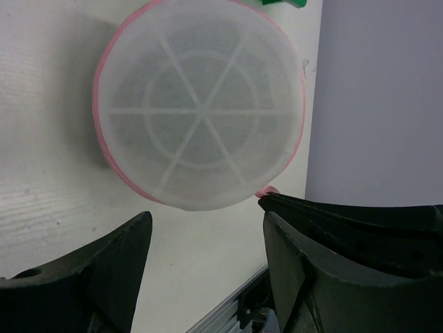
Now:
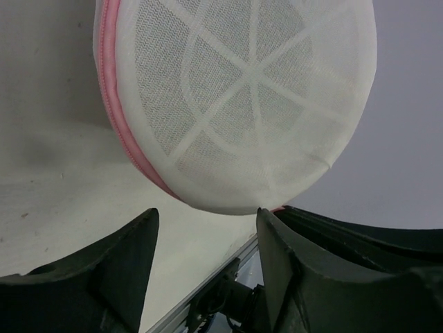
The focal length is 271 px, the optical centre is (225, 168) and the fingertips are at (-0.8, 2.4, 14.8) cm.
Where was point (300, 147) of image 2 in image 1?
[259, 146]
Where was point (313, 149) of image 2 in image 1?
[271, 144]
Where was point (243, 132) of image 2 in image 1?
[208, 153]
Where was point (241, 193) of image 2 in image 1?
[219, 194]
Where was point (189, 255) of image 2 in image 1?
[224, 255]
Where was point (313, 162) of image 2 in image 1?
[273, 154]
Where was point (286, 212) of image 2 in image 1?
[268, 198]
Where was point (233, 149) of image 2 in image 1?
[203, 165]
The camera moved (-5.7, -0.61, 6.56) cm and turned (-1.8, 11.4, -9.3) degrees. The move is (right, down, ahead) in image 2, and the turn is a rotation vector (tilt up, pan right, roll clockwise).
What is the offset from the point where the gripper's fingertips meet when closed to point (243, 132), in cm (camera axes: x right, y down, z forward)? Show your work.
In image 1: (208, 153)
Lens distortion: small
Corrected for the turn = (208, 153) rotated by (1.8, -11.4, 9.3) degrees = (156, 137)
Shift in x = 156 - 243 = -87 px
Pixels from centre = 156 - 225 = -69 px
Depth = (focal length * move right - pixels from centre * move ahead) / shift = (271 * (-5.7) - (-69) * 6.56) / (-87) = (-1544.7 - (-452.64)) / (-87) = -1092.06 / (-87) = 12.6 cm
Right of the camera = (x - centre x) * depth / focal length = (243 - 225) * 12.6 / 271 = 0.8 cm
Down from the camera = (y - centre y) * depth / focal length = (132 - 168) * 12.6 / 271 = -1.7 cm
Offset = (right, down, depth) - fingertips = (0.8, -1.7, 12.6) - (-0.8, 2.4, 14.8) = (1.6, -4.1, -2.2) cm
Between the fingers? no
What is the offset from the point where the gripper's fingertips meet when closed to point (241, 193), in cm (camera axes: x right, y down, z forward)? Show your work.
In image 1: (219, 194)
Lens distortion: small
Corrected for the turn = (219, 194) rotated by (1.8, -11.4, 9.3) degrees = (161, 180)
Shift in x = 161 - 241 = -80 px
Pixels from centre = 161 - 225 = -64 px
Depth = (focal length * move right - pixels from centre * move ahead) / shift = (271 * (-5.7) - (-64) * 6.56) / (-80) = (-1544.7 - (-419.84)) / (-80) = -1124.86 / (-80) = 14.1 cm
Right of the camera = (x - centre x) * depth / focal length = (241 - 225) * 14.1 / 271 = 0.8 cm
Down from the camera = (y - centre y) * depth / focal length = (193 - 168) * 14.1 / 271 = 1.3 cm
Offset = (right, down, depth) - fingertips = (0.8, 1.3, 14.1) - (-0.8, 2.4, 14.8) = (1.6, -1.1, -0.7) cm
Between the fingers? maybe
